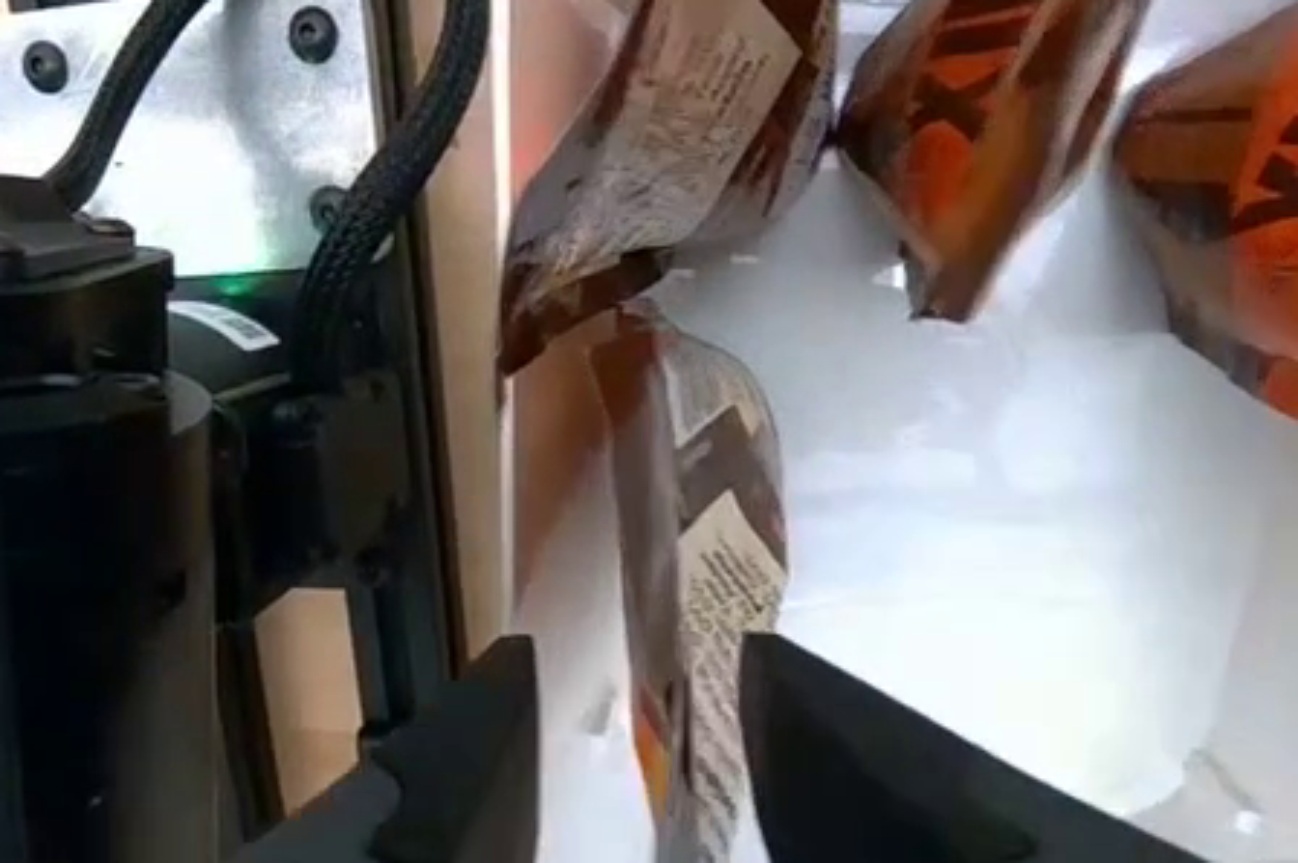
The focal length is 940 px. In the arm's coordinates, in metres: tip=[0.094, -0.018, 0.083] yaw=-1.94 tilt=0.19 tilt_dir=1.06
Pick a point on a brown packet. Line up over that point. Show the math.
Brown packet: at (1290, 140)
Where the gripper would land: (673, 472)
Error right in the picture ≈ 0.080 m
Error up in the picture ≈ 0.060 m
Picture right, in the arm's axes = (cos(yaw), sin(yaw)) = (cos(-1.94), sin(-1.94)) = (-0.361, -0.933)
Picture up, in the arm's axes = (-sin(yaw), cos(yaw)) = (0.933, -0.361)
Move = error right * picture right + error up * picture up = 0.080 * (-0.361, -0.933) + 0.060 * (0.933, -0.361) = (0.027, -0.096) m
Goal = tip + move = (0.094, -0.018) + (0.027, -0.096) = (0.121, -0.114) m
Length of the move = sqrt(0.027^2 + (-0.096)^2) = 0.100 m
Lined up before the move (within 0.02 m)? 0.100 >= 0.02, so no
